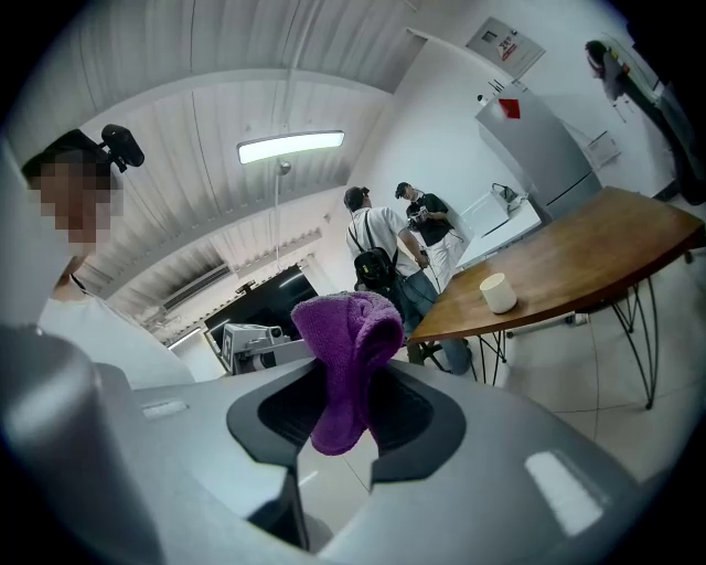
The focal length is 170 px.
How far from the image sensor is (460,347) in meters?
1.060

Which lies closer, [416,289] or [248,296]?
[416,289]

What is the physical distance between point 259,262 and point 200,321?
2.602 metres

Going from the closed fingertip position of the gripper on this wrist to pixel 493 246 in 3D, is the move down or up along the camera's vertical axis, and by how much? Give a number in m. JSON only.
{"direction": "up", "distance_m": 0.253}

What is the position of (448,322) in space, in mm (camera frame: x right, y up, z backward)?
(386, -173, -595)

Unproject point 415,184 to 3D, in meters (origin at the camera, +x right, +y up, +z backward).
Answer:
(0.916, 1.353, -2.108)

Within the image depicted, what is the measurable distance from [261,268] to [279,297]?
8.137 ft

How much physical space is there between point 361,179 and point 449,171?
5.184 feet

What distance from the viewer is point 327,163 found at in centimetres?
251.5

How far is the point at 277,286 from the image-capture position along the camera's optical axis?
1918mm

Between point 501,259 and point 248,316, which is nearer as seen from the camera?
point 501,259

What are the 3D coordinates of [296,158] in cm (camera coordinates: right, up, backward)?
(-79.8, 175.2, -203.2)

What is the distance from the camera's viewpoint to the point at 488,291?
0.412m

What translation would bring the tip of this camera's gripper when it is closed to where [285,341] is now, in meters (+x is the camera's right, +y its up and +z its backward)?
(-0.105, -0.053, -0.155)

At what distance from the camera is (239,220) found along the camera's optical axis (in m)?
2.124

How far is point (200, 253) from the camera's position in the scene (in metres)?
2.240

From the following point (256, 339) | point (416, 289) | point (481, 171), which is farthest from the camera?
point (481, 171)

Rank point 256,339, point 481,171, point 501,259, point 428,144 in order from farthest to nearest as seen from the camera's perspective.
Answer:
1. point 428,144
2. point 481,171
3. point 501,259
4. point 256,339

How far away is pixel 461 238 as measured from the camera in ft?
6.075

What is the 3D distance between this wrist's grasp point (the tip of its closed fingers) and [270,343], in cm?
18.9

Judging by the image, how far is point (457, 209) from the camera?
6.043ft

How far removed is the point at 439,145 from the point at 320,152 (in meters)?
1.713

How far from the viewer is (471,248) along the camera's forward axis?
3.818ft

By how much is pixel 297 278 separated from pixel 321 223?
286.8 cm

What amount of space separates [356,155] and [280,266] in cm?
345.1

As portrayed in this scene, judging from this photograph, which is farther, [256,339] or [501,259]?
[501,259]

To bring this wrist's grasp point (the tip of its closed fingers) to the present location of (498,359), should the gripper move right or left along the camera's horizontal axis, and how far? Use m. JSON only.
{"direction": "right", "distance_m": 0.730}
